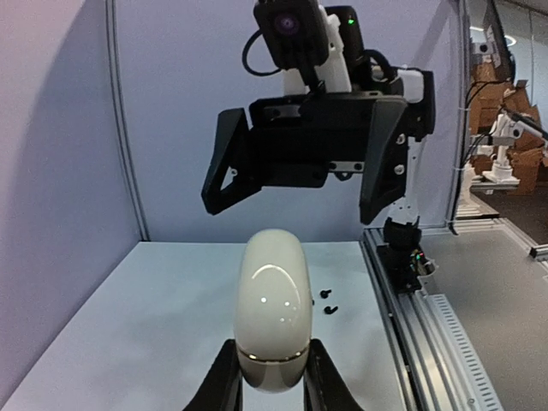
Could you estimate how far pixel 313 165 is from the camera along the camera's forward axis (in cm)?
21.0

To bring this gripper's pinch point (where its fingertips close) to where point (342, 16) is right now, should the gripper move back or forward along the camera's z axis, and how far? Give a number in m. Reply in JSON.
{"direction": "forward", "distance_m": 0.117}

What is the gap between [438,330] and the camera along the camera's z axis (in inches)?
18.38

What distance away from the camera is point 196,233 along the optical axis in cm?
93.9

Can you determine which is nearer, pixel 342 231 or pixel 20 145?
pixel 20 145

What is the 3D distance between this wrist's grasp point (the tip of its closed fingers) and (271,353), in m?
0.030

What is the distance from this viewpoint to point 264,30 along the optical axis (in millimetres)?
157

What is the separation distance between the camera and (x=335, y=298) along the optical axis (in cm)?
60.6

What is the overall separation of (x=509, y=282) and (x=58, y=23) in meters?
1.292

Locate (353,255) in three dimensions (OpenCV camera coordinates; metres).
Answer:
(0.221, 0.147, 0.758)

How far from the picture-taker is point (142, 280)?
27.63 inches

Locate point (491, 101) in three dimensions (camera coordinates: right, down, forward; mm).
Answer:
(2920, -1326, 2961)

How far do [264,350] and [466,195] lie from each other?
4.109 feet

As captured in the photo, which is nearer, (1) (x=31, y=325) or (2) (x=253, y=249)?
(2) (x=253, y=249)

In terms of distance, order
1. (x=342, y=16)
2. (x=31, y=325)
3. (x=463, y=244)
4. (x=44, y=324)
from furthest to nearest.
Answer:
1. (x=463, y=244)
2. (x=44, y=324)
3. (x=31, y=325)
4. (x=342, y=16)

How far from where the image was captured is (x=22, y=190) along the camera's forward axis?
1.468ft

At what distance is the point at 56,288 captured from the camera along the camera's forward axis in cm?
52.9

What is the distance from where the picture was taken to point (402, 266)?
0.647 metres

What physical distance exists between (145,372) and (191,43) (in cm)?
80.7

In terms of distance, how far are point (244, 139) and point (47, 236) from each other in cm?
59.0

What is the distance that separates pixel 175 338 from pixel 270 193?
0.495 m

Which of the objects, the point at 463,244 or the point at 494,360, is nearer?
the point at 494,360

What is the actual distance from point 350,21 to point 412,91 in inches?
10.49

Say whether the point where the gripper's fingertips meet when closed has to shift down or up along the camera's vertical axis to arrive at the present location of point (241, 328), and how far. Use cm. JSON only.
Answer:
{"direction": "up", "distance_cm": 2.0}

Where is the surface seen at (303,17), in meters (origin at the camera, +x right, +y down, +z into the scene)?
(0.019, -0.106, 0.146)

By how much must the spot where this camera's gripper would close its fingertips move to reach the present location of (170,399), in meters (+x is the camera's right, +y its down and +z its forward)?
(-0.165, 0.272, 0.290)

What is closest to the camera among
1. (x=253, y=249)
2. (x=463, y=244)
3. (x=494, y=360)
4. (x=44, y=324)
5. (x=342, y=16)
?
(x=253, y=249)
